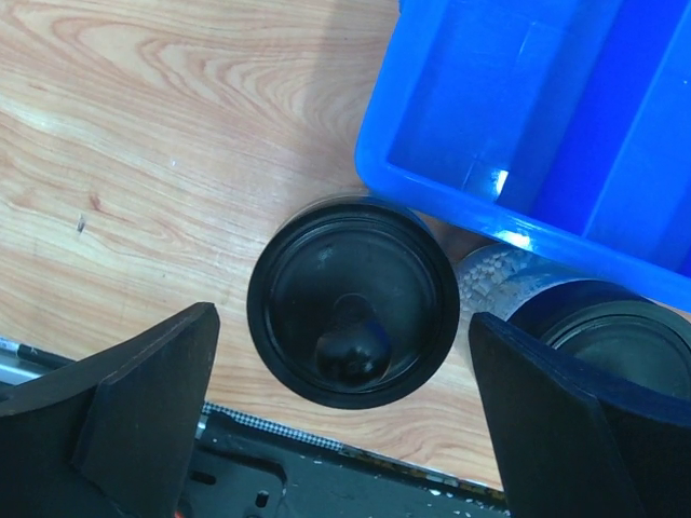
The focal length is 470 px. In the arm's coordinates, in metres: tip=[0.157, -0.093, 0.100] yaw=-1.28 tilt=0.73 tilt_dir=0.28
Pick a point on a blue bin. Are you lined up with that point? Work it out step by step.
Blue bin: pixel (578, 123)
Going straight down, the gripper lands at: (340, 321)
Offset right in the image: about 0.112 m
Offset up in the image: about 0.077 m
Image right, in the arm's axes = (cos(yaw), sin(yaw)) = (cos(-1.28), sin(-1.28)) = (0.287, -0.958)
Image up, in the arm's axes = (-sin(yaw), cos(yaw)) = (0.958, 0.287)
Move = offset right * image right + offset up * image up = 0.112 * (0.287, -0.958) + 0.077 * (0.958, 0.287) = (0.106, -0.085) m
Target = tip + move = (0.157, -0.093) + (0.106, -0.085) = (0.263, -0.178) m
Length of the move = sqrt(0.106^2 + (-0.085)^2) = 0.136 m
Lined up (within 0.02 m)? 0.136 >= 0.02, so no
